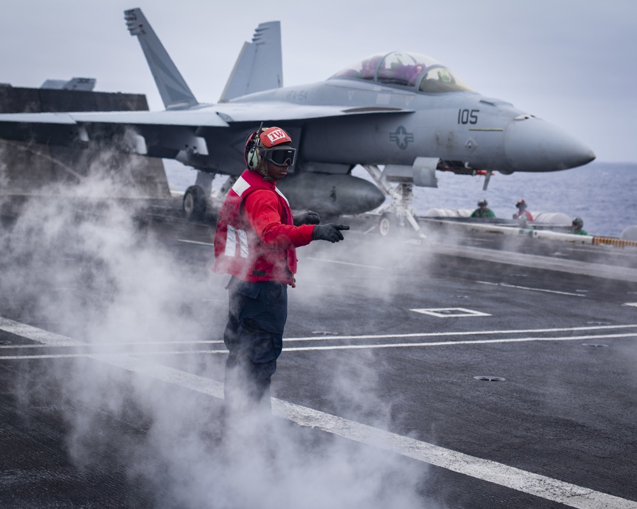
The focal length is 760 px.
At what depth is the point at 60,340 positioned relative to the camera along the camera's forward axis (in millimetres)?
7941

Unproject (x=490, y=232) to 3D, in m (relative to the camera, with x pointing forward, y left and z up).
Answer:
(26.17, -5.96, 0.76)

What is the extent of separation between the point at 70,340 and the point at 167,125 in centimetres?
1413

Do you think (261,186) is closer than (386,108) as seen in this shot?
Yes

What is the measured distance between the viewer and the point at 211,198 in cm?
2433

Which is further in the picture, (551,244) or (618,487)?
(551,244)

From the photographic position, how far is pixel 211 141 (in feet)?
73.6

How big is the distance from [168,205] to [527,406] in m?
21.7

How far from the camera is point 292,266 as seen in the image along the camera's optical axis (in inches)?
201

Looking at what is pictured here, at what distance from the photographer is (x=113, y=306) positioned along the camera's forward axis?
9.95 metres

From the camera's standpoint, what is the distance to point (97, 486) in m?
4.35

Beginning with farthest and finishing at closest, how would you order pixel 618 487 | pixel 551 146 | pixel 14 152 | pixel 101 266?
1. pixel 14 152
2. pixel 551 146
3. pixel 101 266
4. pixel 618 487

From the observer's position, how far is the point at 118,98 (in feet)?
101

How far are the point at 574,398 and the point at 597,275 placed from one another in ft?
34.6

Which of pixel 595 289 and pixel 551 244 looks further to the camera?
pixel 551 244

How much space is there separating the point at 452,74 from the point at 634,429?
1407cm

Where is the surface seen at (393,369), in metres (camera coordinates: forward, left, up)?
(7.64, -0.76, -1.17)

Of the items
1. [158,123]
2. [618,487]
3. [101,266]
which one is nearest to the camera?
[618,487]

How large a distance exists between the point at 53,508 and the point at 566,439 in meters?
3.71

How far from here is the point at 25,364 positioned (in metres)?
6.91

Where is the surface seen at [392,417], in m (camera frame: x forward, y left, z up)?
(5.99, -0.58, -1.29)

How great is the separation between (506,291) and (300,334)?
5838mm

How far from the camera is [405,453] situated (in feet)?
16.9
